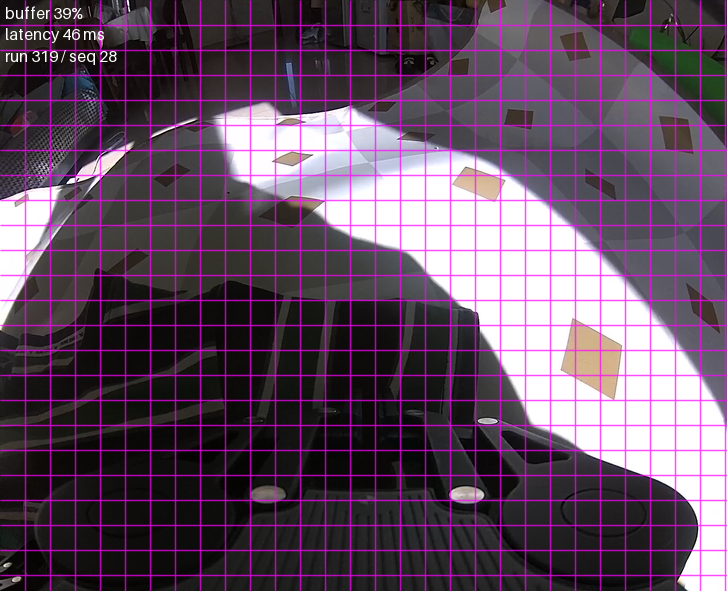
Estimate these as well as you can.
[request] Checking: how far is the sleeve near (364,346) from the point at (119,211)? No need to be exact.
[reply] They're about 0.39 m apart.
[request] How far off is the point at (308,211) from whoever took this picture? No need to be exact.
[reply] I'd estimate 0.28 m.
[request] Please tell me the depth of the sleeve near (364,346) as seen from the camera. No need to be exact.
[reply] Around 0.19 m.
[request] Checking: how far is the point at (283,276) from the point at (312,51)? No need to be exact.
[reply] The distance is about 3.03 m.
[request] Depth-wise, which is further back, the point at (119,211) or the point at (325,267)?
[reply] The farther one is the point at (119,211).
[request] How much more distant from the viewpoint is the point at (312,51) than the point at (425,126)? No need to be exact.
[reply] It's 1.78 m farther away.
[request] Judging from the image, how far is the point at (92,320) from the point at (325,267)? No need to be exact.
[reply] The distance is about 0.17 m.
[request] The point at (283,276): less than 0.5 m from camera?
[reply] Yes.
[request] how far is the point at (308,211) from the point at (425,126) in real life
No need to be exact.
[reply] Around 0.31 m, point to point.
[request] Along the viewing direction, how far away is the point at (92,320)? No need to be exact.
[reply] It's roughly 0.18 m from the lens.
